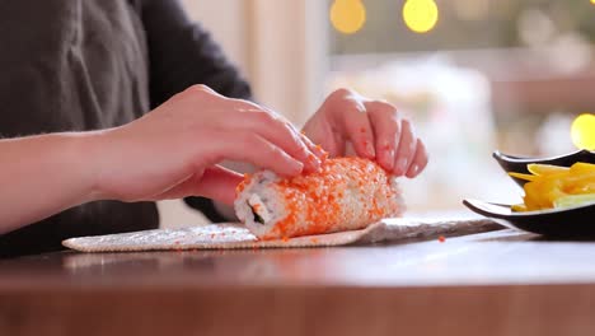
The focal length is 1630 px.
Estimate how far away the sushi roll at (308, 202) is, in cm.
134.7
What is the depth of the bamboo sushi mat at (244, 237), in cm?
132.9
